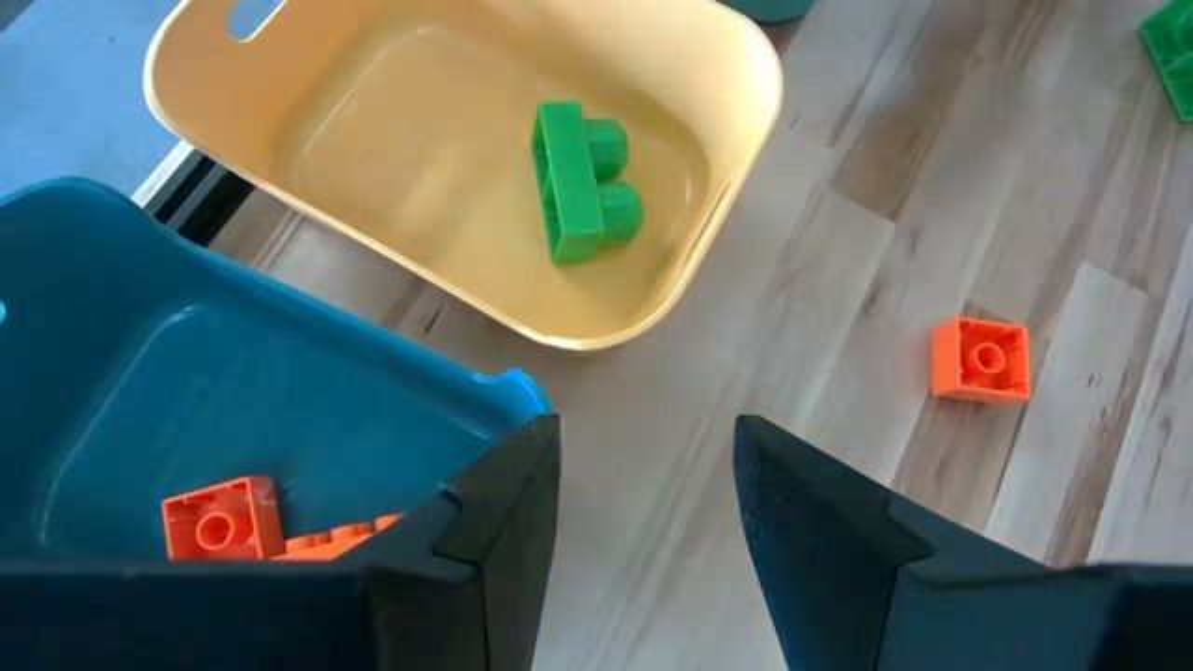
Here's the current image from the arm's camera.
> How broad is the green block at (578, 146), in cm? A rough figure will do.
Approx. 4 centimetres.
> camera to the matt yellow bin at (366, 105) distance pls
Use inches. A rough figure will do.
Approx. 11 inches.
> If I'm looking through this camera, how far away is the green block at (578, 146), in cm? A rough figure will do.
Approx. 26 centimetres.
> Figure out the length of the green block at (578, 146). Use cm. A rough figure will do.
Approx. 7 centimetres.
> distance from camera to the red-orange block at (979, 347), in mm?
Approx. 261 millimetres.
